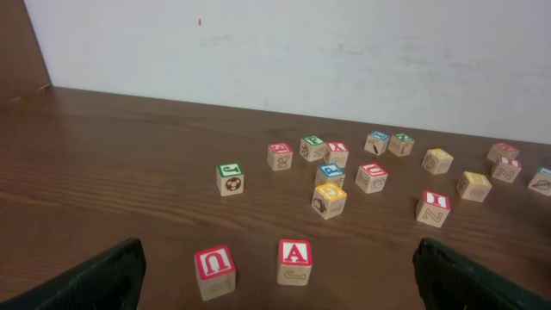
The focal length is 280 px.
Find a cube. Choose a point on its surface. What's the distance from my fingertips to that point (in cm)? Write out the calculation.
Where the fingertips would meet: pixel (274, 254), depth ≈ 9.5 cm
Cube: pixel (433, 206), depth ≈ 34.4 cm
Ahead = object depth − fingertip depth = 34.4 − 9.5 = 24.9 cm
Right of the fingertips ≈ 19.4 cm
Down from the fingertips ≈ 3.0 cm
Distance = √(ahead² + right² + down²) = √(24.9² + 19.4² + 3.0²) = 31.7 cm
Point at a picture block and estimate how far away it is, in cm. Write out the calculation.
Pixel: (230, 176)
Edge pixels: (229, 163), (231, 194)
Span in pixels = √((231 − 229)² + (194 − 163)²) = 31 px
Physical span ≈ 4.0 cm
Distance from the camera = focal length × physical span ÷ span in pixels = 280 × 4.0 ÷ 31 = 36.1 cm
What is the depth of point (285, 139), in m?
0.518
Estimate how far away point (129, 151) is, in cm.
44.0
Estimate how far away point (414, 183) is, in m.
0.435
